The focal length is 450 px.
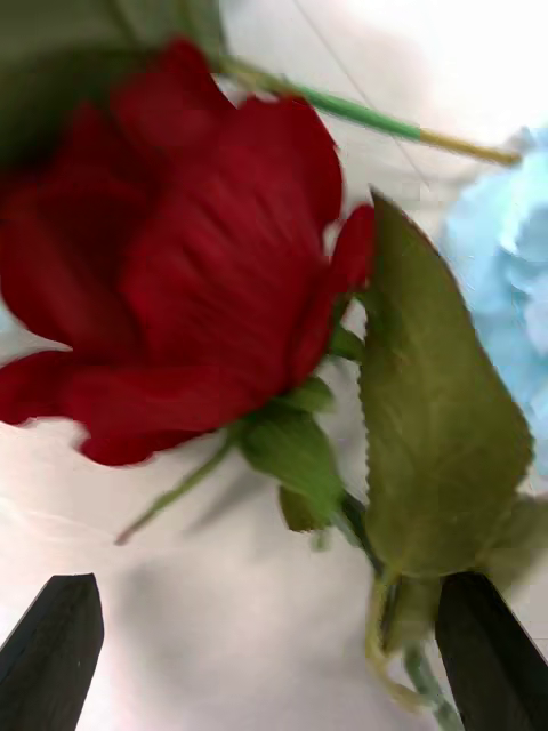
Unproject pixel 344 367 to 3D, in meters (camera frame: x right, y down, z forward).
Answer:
(0.021, 0.000, 0.130)

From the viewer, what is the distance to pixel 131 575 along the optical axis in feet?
0.394

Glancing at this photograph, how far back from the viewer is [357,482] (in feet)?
0.417

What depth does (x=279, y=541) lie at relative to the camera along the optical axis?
12.4cm

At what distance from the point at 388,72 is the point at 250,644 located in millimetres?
178

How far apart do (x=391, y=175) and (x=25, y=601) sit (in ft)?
0.528

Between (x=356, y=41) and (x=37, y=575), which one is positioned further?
(x=356, y=41)

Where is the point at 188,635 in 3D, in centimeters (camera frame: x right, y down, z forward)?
(-2.2, 7.3, 11.9)

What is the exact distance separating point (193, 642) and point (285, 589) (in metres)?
0.028

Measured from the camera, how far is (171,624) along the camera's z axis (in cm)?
11.9

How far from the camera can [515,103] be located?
0.146 m

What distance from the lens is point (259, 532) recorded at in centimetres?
12.4

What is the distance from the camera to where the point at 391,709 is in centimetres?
12.1

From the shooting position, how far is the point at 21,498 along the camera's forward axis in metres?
0.120

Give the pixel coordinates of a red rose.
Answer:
(194, 251)

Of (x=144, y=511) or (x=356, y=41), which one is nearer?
(x=144, y=511)
